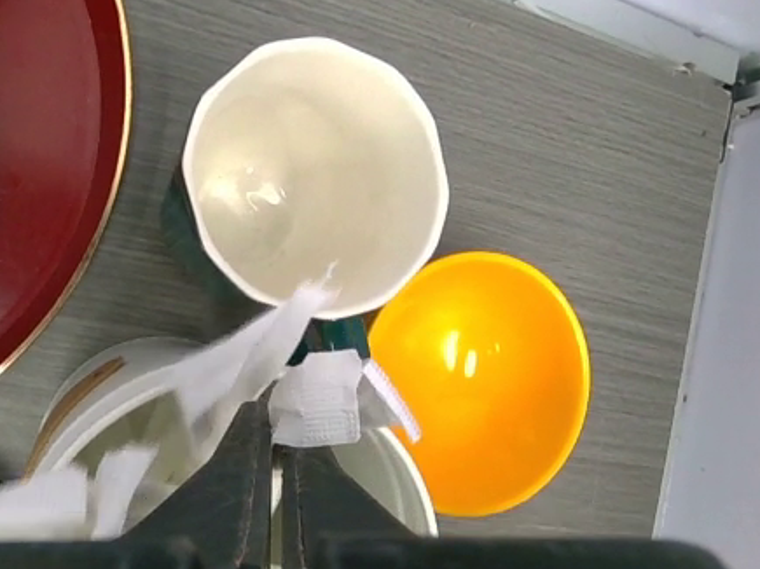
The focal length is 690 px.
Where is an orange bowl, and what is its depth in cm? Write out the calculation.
Position in the image: (479, 344)
Edge pixels: (451, 257), (526, 497)
Apparent size = sqrt((526 - 451)**2 + (497 - 257)**2) = 251 px
Real size ~ 10.9 cm
Distance from the camera = focal length * real size / apparent size = 690 * 10.9 / 251 = 30.0 cm
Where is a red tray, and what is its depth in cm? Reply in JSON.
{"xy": [20, 41], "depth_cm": 27.7}
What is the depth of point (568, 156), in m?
0.363
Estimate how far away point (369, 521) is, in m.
0.085
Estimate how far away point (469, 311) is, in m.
0.311
